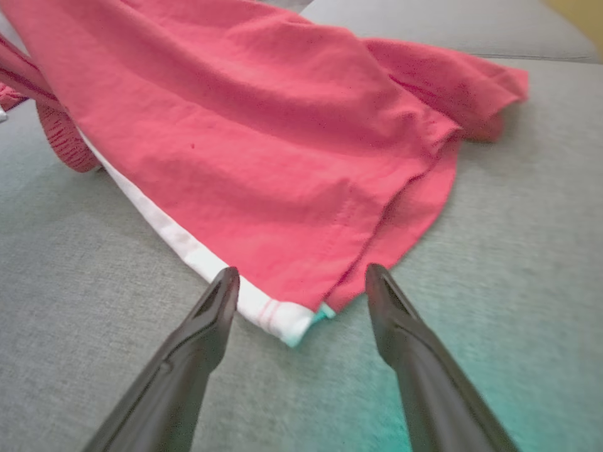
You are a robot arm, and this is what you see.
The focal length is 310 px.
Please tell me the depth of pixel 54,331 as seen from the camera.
12.9 cm
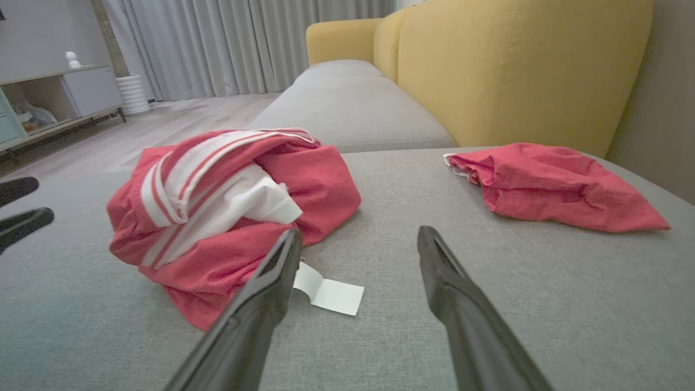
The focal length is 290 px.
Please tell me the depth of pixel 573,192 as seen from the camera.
26.7 cm
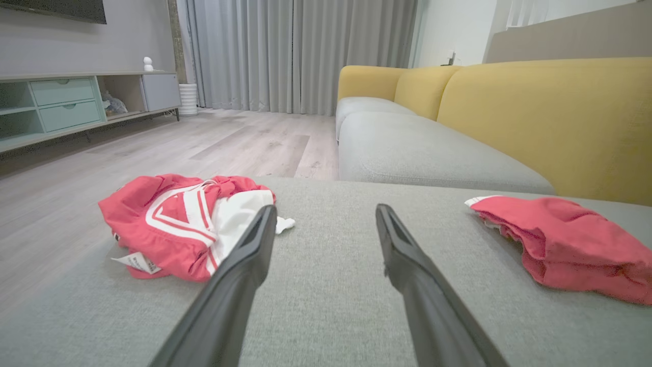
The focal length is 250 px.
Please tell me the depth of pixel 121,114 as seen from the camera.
208.4 cm
